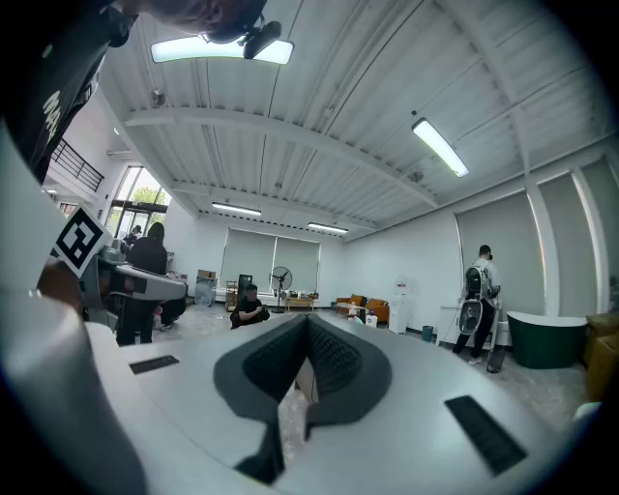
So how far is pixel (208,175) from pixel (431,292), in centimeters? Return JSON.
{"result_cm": 511.9}
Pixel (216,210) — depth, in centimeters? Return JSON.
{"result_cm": 410.4}
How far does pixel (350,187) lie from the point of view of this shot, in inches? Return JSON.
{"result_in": 102.7}
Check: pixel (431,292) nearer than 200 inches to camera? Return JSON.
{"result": true}
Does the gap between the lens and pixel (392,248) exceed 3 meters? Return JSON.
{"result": true}
